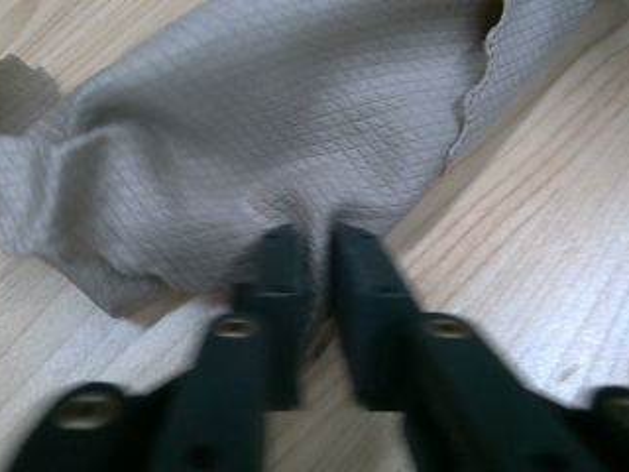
Operator: 0.062 meters — is the beige cloth @ column 250, row 128 closer than that to the camera? (Y/N)
Robot: N
Operator: 0.2 meters — is the surface at column 48, row 280 closer than that to the camera? (Y/N)
Robot: Y
Operator: 0.05 meters — is the surface at column 445, row 301 closer than that to the camera? (Y/N)
Robot: N
Operator: 0.2 meters — is the surface at column 36, row 38 closer than that to the camera? (Y/N)
Robot: Y
Operator: 0.03 meters — is the surface at column 423, row 372 closer than that to the camera? (Y/N)
Robot: N
Operator: 0.2 meters — is the surface at column 512, row 301 closer than that to the camera? (Y/N)
Robot: Y
Operator: how about the surface at column 519, row 219, is it farther than 0.3 meters from the camera
(Y/N)
Robot: N
